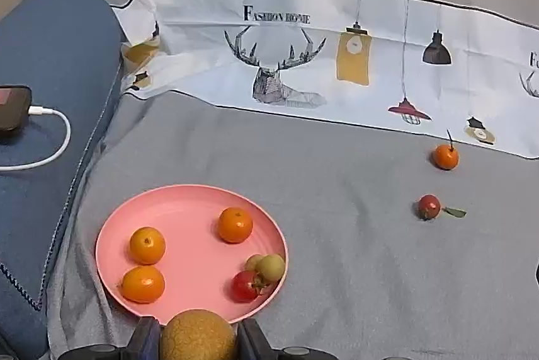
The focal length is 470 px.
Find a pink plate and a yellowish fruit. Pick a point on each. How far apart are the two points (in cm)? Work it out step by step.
Pink plate: at (198, 265), depth ≈ 49.9 cm
Yellowish fruit: at (198, 352), depth ≈ 12.1 cm
Gap in the image plane ≈ 1.7 cm
Depth gap = 49.9 - 12.1 = 37.8 cm
Straight-line distance = √(gap in the image plane² + depth gap²) = √(1.7² + 37.8²) = 37.8 cm
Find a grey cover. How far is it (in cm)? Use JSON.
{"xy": [446, 293], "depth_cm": 48.3}
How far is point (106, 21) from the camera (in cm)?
68.5
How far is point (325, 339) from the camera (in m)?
0.443
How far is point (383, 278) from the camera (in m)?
0.499
